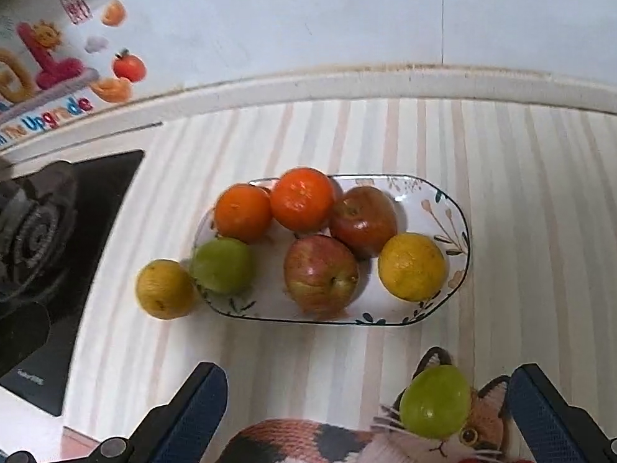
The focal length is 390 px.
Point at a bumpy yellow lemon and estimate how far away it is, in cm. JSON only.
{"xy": [412, 261], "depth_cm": 30.7}
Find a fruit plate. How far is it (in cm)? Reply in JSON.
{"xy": [425, 211], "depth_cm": 38.0}
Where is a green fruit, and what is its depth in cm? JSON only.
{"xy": [436, 402], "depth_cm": 26.9}
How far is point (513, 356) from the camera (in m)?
0.32
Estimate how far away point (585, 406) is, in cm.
29.0
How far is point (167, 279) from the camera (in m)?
0.34
